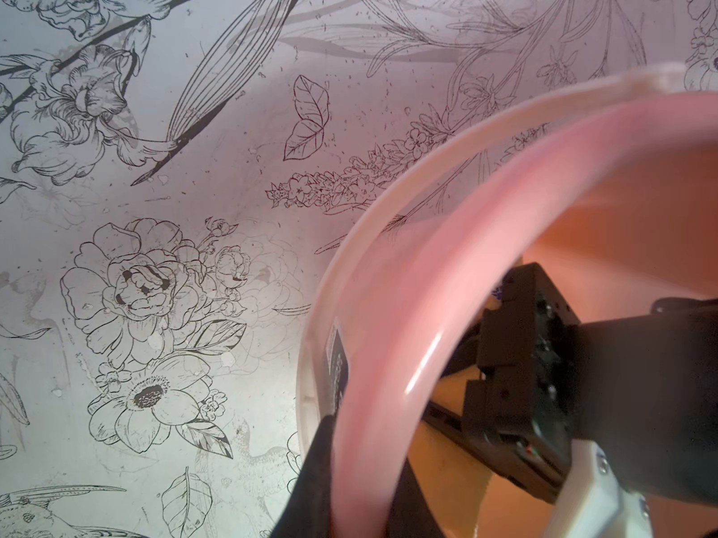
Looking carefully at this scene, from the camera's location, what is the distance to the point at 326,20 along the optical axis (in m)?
0.244

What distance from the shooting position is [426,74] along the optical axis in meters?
0.258

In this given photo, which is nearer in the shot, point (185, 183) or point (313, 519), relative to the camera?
point (313, 519)

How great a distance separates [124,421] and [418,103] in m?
0.344

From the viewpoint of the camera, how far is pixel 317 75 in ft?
0.807

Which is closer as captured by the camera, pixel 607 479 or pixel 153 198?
pixel 607 479

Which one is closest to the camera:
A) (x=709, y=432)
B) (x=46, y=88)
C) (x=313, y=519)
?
(x=313, y=519)

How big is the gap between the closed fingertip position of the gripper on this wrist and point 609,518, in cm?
8.8

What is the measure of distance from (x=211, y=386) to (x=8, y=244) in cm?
17.9

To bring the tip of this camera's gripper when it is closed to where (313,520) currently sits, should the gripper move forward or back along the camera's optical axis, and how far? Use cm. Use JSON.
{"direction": "back", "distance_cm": 3.6}

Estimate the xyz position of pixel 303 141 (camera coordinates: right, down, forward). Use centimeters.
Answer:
(-4.6, -9.9, 24.7)

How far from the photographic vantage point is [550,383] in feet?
0.364

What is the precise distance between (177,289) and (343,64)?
21.9 cm

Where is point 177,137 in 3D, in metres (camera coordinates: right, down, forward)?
(-0.142, -0.097, 0.234)

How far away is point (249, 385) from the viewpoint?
0.830ft

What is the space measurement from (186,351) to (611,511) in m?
0.266

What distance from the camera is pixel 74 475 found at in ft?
0.785

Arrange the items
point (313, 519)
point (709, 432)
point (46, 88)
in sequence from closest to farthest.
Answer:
point (313, 519)
point (709, 432)
point (46, 88)

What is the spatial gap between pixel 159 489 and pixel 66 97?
297 millimetres

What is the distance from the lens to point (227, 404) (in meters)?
0.252

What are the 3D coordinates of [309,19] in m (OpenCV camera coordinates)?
(-0.040, -0.191, 0.242)

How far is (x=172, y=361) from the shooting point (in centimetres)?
24.4

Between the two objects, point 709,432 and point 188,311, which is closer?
point 709,432

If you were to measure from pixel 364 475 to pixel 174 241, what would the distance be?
0.777ft

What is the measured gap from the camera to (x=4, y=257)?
22.4 centimetres

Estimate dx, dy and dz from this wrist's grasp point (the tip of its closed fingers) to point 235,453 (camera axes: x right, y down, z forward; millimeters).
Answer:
(-103, 96, 159)

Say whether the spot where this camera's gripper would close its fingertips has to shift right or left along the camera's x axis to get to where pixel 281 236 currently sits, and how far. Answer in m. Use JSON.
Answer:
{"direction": "left", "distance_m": 0.064}
